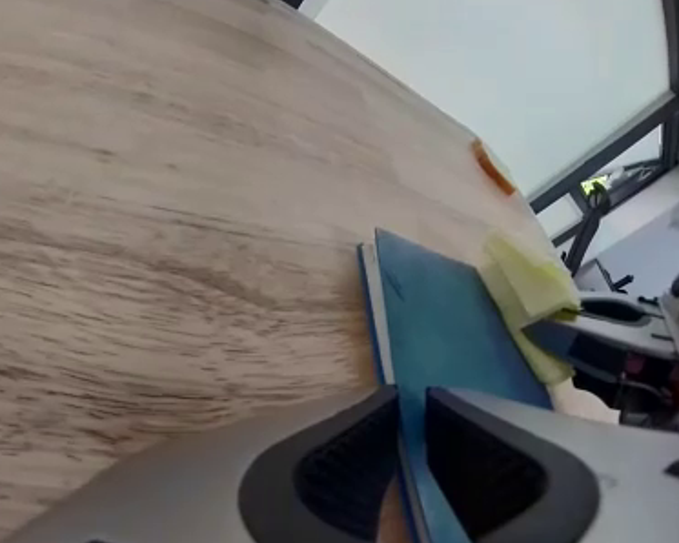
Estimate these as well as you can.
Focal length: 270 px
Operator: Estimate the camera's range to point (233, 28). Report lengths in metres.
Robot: It's roughly 0.200 metres from the lens.
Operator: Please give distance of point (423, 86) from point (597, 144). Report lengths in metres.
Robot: About 1.185 metres, straight-line.
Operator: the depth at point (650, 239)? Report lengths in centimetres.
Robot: Roughly 133.7 centimetres.
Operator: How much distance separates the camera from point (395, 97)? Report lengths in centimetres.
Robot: That's 34.3 centimetres.
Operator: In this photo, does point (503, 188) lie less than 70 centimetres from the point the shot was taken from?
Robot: yep
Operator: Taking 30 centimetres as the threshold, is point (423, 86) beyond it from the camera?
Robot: yep
